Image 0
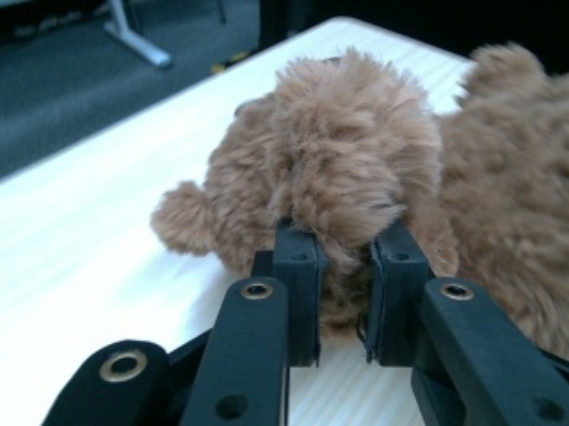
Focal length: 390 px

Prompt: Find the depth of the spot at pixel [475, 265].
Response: 12.3cm

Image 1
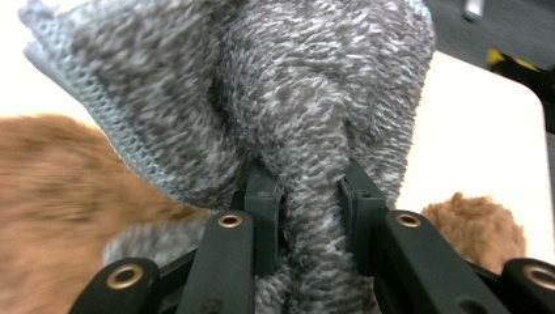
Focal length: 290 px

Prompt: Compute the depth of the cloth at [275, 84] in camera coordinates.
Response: 8.1cm

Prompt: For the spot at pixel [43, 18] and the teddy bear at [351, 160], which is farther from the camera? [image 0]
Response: The spot at pixel [43, 18]

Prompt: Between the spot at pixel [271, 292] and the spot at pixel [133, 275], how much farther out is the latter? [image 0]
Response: 18.2cm

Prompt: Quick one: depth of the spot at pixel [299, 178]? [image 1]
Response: 8.1cm

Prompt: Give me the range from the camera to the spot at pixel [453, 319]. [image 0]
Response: 6.3cm

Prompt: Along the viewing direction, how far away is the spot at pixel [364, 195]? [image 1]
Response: 7.6cm

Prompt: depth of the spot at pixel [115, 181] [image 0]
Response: 31.2cm

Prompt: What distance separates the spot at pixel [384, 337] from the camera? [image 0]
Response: 8.3cm

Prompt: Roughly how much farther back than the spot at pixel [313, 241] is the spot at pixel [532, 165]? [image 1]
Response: 20.3cm

